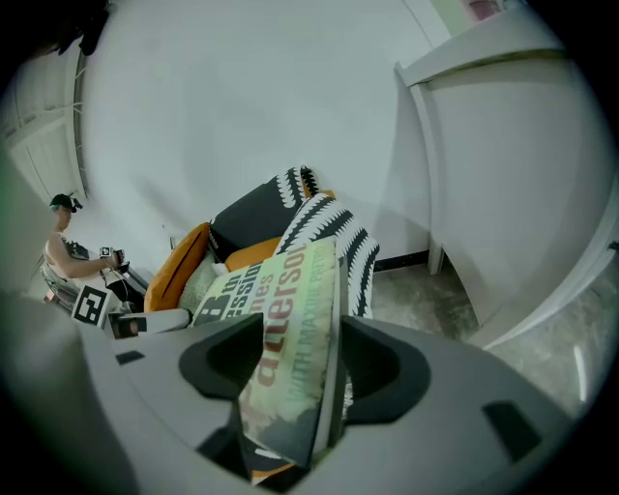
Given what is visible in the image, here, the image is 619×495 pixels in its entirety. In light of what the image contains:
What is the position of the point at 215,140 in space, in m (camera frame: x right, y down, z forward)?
(-0.350, -0.426, 0.448)

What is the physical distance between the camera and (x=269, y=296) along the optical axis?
12.2 centimetres

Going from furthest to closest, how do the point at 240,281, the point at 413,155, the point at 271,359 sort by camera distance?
the point at 413,155, the point at 240,281, the point at 271,359

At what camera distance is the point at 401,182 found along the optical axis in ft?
1.388

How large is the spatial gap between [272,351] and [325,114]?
21.28 inches

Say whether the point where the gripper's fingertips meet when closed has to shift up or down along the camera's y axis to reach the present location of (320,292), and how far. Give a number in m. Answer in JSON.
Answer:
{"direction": "up", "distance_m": 0.020}

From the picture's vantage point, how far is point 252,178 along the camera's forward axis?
0.530 m

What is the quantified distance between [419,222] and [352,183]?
1.078ft

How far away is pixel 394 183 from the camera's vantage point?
434 mm

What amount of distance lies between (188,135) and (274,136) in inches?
16.70

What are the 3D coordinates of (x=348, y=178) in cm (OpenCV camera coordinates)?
(15.4, -24.0, 46.2)

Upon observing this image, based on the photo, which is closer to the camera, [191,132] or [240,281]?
[240,281]

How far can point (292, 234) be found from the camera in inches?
11.52

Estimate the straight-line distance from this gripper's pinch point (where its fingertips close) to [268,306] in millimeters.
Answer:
25

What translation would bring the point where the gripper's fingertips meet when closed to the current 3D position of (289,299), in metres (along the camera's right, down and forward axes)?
(-0.004, -0.012, 0.006)

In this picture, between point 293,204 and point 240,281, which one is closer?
point 240,281

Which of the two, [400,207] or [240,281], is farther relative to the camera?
[400,207]

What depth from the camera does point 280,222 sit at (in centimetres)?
51.9

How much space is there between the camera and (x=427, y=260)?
1.913 feet

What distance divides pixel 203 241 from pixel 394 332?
0.800 metres

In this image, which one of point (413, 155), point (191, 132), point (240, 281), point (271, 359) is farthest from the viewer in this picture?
point (191, 132)

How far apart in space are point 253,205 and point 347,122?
0.429 m

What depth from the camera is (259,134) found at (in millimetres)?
414

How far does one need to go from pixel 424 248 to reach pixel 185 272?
1.037m

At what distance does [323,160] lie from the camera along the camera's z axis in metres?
0.439

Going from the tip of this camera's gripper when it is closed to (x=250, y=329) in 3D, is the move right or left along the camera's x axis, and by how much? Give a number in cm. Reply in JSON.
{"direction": "left", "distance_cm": 2.5}

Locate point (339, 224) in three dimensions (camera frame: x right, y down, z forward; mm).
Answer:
(78, -51, 308)
